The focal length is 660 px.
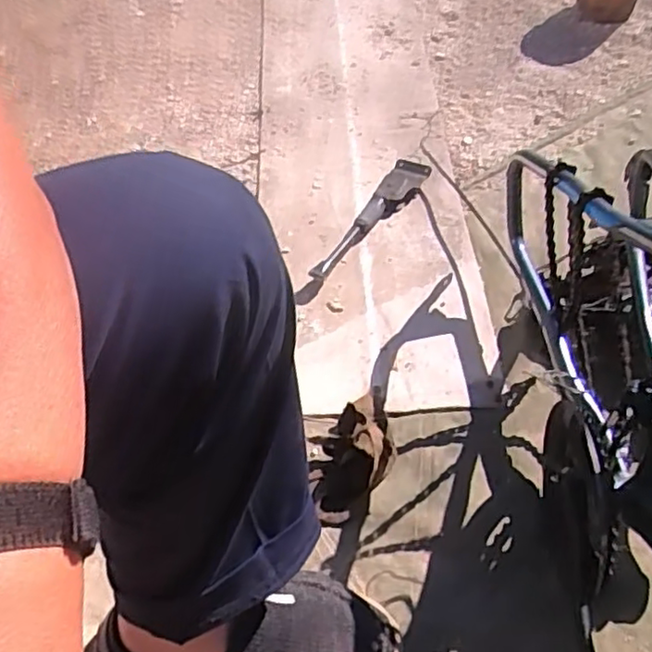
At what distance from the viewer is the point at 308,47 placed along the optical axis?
1.18 m

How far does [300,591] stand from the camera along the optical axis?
61.2cm

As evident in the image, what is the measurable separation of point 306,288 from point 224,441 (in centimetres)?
50.3

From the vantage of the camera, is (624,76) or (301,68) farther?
(301,68)

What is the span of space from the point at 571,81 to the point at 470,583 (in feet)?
2.61

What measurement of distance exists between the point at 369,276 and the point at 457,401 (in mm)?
213

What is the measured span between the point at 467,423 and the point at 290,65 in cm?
74.7

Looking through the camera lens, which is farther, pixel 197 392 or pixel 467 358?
pixel 467 358

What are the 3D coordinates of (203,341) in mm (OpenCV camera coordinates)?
(-56, 7, 305)

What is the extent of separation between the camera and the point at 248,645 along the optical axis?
564 mm

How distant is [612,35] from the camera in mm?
1080

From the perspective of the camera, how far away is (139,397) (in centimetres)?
30.6

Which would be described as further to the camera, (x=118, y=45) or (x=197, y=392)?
(x=118, y=45)

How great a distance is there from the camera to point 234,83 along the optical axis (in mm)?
1144

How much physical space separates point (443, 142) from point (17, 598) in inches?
36.33

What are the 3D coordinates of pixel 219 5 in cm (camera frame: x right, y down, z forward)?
(-21.0, -63.3, 129.1)

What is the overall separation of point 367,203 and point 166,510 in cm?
61.1

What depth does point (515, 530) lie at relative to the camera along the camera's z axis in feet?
2.19

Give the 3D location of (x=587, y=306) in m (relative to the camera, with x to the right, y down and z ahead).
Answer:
(0.301, -0.022, 0.751)

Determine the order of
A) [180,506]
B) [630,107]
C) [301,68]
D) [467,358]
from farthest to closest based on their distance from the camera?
1. [301,68]
2. [630,107]
3. [467,358]
4. [180,506]

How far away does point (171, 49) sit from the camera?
1231 millimetres

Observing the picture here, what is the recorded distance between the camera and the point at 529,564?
64.6 cm

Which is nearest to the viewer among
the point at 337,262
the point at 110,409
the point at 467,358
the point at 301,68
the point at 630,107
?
the point at 110,409
